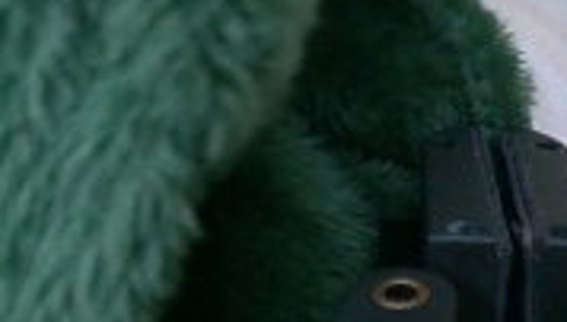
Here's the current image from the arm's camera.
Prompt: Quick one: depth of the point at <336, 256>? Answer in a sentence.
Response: The distance between the lens and the point at <336, 256> is 9.1cm.

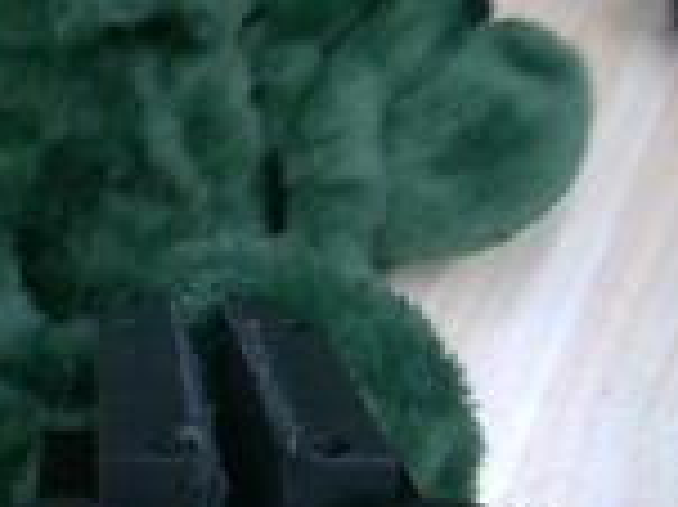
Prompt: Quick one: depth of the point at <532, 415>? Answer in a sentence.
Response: The distance between the lens and the point at <532, 415> is 21.2cm.

